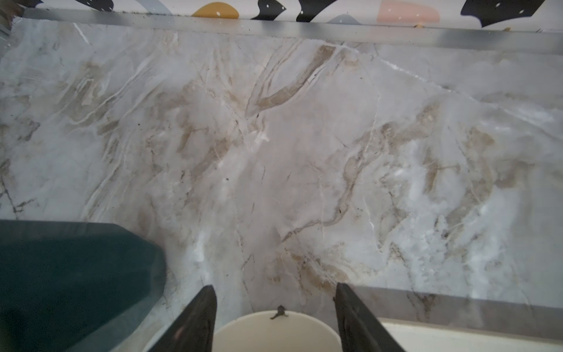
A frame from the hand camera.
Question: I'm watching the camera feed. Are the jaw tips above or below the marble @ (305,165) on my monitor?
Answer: below

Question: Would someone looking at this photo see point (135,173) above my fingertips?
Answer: yes

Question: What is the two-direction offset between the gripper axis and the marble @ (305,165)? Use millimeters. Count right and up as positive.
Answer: +22, +29

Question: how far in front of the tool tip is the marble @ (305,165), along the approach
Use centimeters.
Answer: 8.4

